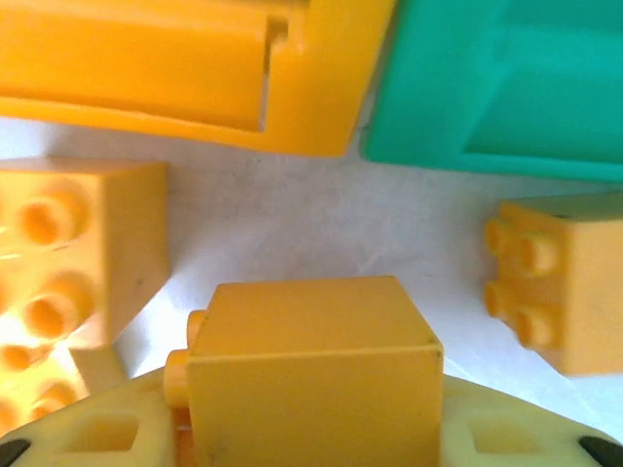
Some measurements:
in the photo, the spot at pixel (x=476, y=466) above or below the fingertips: below
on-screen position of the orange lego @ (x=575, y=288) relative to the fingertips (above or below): above
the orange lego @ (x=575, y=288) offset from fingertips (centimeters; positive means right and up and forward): (5.2, 2.4, 0.3)
